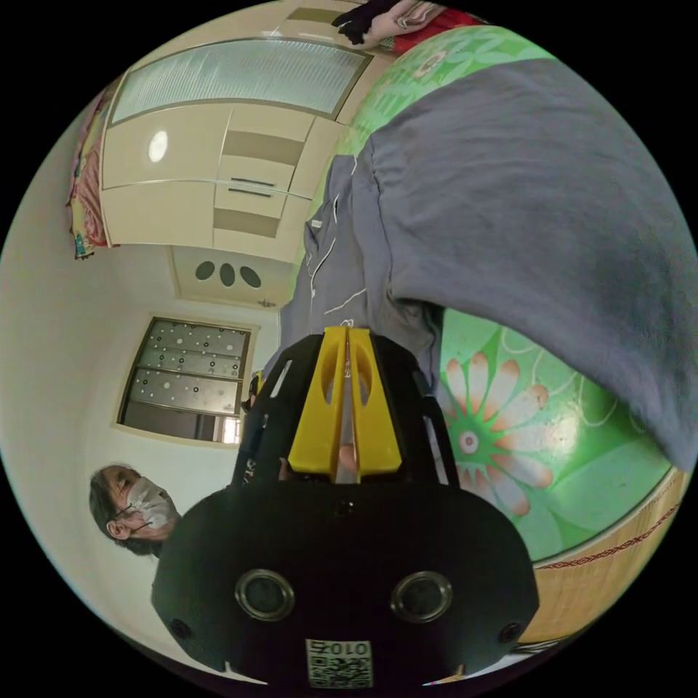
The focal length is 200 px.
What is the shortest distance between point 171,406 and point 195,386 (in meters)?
0.361

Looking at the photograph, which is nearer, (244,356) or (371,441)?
(371,441)

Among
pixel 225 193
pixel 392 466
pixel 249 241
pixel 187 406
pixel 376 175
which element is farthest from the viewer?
pixel 187 406

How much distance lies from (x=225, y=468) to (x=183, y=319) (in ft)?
6.311

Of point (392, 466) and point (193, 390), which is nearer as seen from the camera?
point (392, 466)

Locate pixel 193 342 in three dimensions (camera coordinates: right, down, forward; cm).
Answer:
(-196.5, -18.5, 211.8)

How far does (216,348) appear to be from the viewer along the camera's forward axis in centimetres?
221.8

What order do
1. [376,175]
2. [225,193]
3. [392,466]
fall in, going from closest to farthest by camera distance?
1. [392,466]
2. [376,175]
3. [225,193]

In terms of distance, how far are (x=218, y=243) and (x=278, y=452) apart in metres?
1.521

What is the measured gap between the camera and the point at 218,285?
6.966ft

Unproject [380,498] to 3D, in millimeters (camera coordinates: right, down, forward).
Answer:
(8, 38, 47)

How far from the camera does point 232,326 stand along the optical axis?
2396mm

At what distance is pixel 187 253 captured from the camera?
5.318ft

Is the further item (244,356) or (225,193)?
(244,356)

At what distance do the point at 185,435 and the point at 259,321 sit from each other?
168.1cm

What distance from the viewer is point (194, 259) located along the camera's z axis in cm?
171.5

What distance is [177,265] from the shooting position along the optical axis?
5.562ft

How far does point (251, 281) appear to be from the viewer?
2.153 meters

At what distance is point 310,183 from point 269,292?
66.47 inches

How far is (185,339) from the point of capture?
2.086 m

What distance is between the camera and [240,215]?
94.4cm

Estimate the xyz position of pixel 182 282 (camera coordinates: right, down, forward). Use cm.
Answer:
(-207.5, -91.7, 192.5)

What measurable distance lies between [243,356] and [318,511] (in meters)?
2.625
